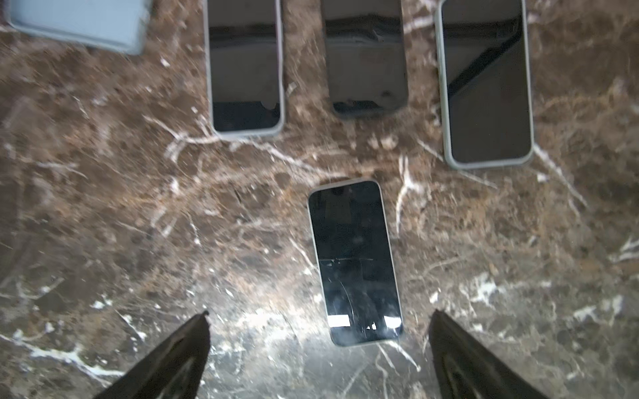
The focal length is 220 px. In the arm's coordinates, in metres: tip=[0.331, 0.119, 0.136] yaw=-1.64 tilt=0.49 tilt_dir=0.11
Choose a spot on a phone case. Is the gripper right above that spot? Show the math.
Phone case: pixel (504, 162)
Going straight down, the gripper lands at: (328, 255)
Error right in the image ≈ 0.159 m
Error up in the image ≈ 0.081 m
Image right, in the arm's axes = (cos(yaw), sin(yaw)) = (cos(-1.64), sin(-1.64)) = (-0.069, -0.998)
Image up, in the arm's axes = (-sin(yaw), cos(yaw)) = (0.998, -0.069)
Move = error right × image right + error up × image up = 0.159 × (-0.069, -0.998) + 0.081 × (0.998, -0.069) = (0.070, -0.164) m
Target = tip + move = (0.331, 0.119) + (0.070, -0.164) = (0.401, -0.045) m
Length of the move = √(0.070² + (-0.164)²) = 0.178 m
Lined up (within 0.02 m)? 0.178 ≥ 0.02, so no
